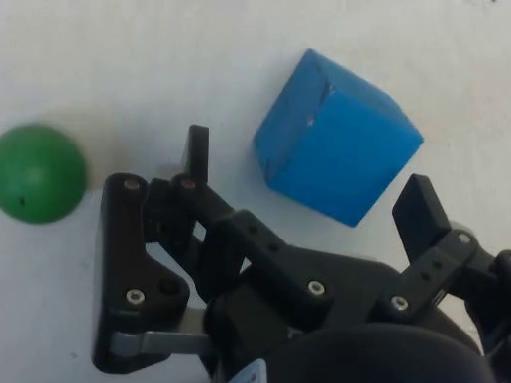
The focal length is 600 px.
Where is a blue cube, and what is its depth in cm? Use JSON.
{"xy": [338, 148], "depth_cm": 24.0}
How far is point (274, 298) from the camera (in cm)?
14.4
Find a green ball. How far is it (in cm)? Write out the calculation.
Position in the image: (37, 173)
Endpoints: (13, 128), (58, 219)
Size in the image = √((58 - 13)² + (219 - 128)²) = 102 px
Actual size ≈ 4.3 cm
Depth = focal length · actual size / size in the image = 600 · 4.3 / 102 = 25.3 cm
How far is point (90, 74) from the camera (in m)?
0.270
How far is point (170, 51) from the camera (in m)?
0.268
